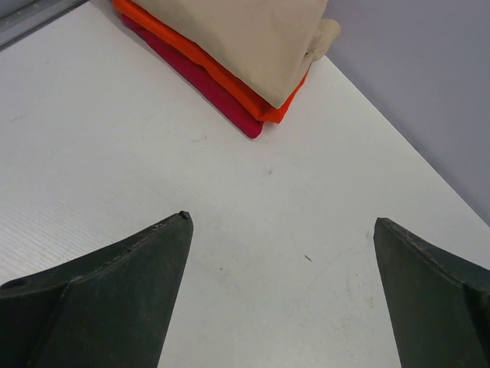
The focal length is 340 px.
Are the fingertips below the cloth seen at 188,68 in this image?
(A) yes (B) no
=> (A)
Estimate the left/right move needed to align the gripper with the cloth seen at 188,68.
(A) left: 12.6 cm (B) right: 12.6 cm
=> (A)
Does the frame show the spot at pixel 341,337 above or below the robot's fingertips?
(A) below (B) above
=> (A)
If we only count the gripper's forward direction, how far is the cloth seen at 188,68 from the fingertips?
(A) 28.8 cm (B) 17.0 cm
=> (A)
